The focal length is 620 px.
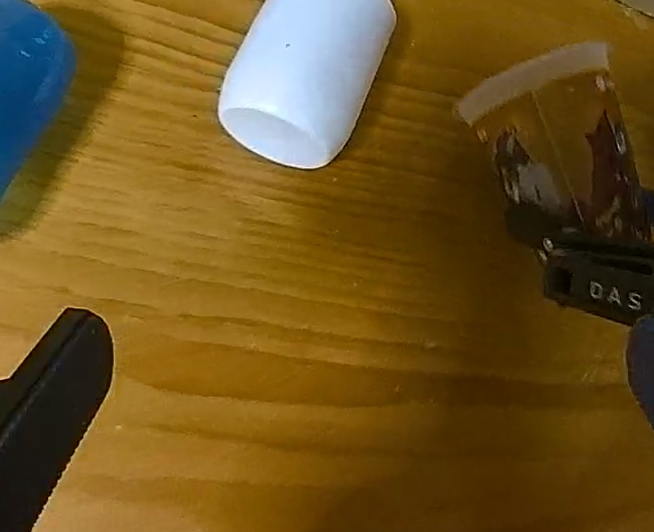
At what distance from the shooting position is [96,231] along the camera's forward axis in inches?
10.46

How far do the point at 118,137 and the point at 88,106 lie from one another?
0.023 metres

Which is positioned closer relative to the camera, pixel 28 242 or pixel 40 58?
pixel 40 58

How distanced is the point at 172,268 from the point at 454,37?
0.217m

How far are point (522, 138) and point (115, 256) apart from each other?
19.4cm

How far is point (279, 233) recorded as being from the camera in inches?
11.44

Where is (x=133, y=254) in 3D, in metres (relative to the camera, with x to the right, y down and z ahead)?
(-0.086, -0.003, 0.268)

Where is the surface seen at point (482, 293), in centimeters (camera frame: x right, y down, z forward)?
(8.0, 1.6, 31.4)

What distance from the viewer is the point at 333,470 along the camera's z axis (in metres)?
0.271

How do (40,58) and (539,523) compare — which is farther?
(539,523)

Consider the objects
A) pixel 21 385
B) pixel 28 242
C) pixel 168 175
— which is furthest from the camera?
pixel 168 175

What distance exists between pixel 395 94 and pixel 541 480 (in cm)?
22.3

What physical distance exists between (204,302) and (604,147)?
0.190m

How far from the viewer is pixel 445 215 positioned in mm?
319

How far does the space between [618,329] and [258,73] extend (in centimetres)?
24.7

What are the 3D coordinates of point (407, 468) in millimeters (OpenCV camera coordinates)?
(36, 96, 280)

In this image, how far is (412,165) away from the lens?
1.051 feet

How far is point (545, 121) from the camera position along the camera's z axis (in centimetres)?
26.2

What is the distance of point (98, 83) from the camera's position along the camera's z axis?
28.1 cm

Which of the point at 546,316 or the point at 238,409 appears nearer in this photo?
the point at 238,409

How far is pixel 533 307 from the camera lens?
32.0cm

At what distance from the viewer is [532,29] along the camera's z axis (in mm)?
374

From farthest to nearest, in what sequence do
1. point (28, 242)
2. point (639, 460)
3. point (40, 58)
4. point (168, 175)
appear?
point (639, 460), point (168, 175), point (28, 242), point (40, 58)
